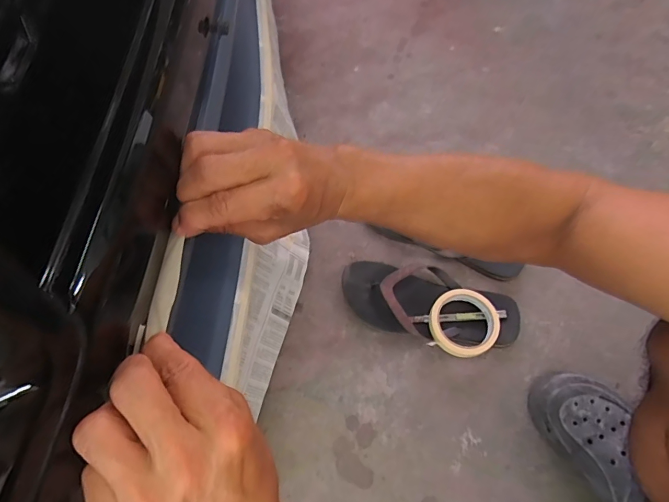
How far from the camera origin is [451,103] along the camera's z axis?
839 mm

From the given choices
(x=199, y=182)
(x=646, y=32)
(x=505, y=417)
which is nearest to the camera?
(x=199, y=182)

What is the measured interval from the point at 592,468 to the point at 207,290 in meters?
0.53

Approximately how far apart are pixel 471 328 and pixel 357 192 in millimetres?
399

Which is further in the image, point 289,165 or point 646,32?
point 646,32

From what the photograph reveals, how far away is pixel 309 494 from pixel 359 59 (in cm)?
78.6

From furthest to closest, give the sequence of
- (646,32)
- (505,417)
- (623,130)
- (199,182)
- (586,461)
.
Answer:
(646,32) > (623,130) > (505,417) > (586,461) > (199,182)

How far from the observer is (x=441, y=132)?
77.9cm

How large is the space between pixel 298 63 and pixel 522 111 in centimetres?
46.0

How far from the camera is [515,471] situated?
587mm

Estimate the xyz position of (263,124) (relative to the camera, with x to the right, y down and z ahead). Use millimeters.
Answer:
(-96, -169, 559)

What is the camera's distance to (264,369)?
566 millimetres

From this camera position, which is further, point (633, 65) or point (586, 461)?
point (633, 65)

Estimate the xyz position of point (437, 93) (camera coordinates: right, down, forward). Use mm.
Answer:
(207, -318, 852)

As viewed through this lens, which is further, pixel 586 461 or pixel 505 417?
pixel 505 417

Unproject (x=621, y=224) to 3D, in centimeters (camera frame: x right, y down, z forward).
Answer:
(21.0, -2.0, 31.4)

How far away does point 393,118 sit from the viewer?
0.81 meters

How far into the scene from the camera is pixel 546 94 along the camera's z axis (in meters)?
0.85

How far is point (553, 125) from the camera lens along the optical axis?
2.675 feet

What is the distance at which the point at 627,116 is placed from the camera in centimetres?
81.4

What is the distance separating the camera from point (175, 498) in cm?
18.8

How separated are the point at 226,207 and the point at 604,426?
0.58 m

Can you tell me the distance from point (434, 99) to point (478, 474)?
2.177ft
